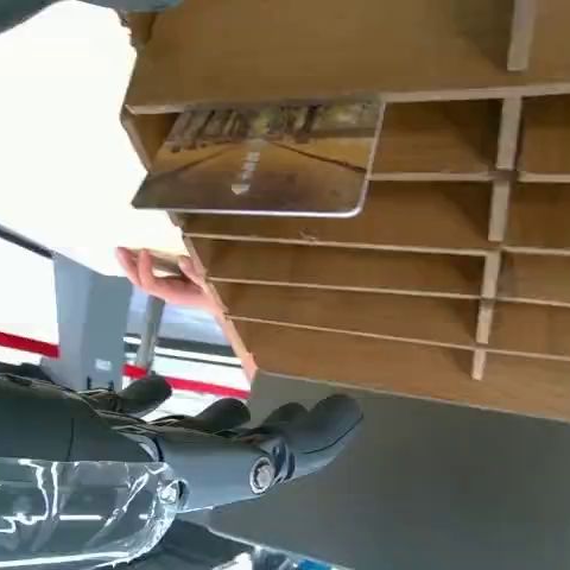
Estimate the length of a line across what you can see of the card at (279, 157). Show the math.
Actual size ≈ 5.5 cm
Edge pixels: (151, 157), (371, 157)
Apparent size = 371 - 151 = 220 px
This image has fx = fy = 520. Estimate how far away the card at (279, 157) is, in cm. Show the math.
Depth = focal length · actual size / apparent size = 520 · 5.5 / 220 = 13.0 cm
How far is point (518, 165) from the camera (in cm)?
12.6
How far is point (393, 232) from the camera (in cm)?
15.8
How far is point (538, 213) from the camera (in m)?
0.144
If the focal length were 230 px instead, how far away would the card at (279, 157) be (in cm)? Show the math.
Depth = focal length · actual size / apparent size = 230 · 5.5 / 220 = 5.8 cm
